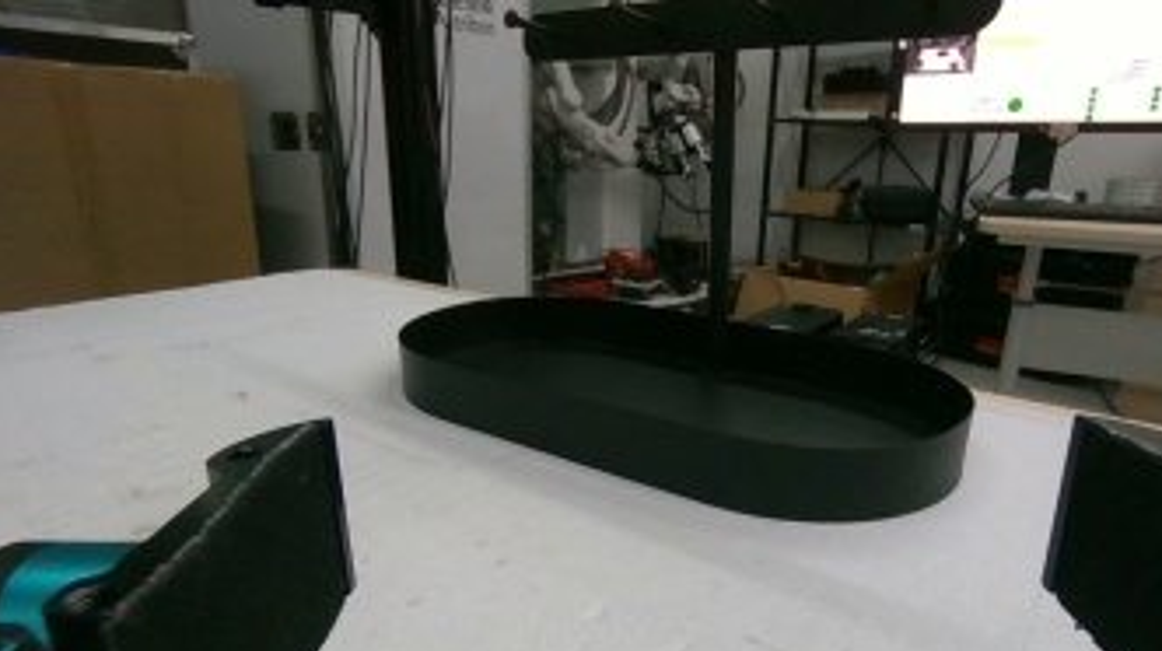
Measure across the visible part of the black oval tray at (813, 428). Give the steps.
Actual size ≈ 25.3 cm
Edges: (403, 357), (961, 457)
Size in the image = √((961 - 403)² + (457 - 357)²) = 567 px
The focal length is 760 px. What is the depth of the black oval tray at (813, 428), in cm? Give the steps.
Distance from the camera = focal length · actual size / size in the image = 760 · 25.3 / 567 = 33.9 cm
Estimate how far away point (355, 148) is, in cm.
175.1
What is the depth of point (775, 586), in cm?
23.9
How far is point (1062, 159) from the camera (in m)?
2.566
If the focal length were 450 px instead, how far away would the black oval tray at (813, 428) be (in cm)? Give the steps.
Distance from the camera = focal length · actual size / size in the image = 450 · 25.3 / 567 = 20.1 cm
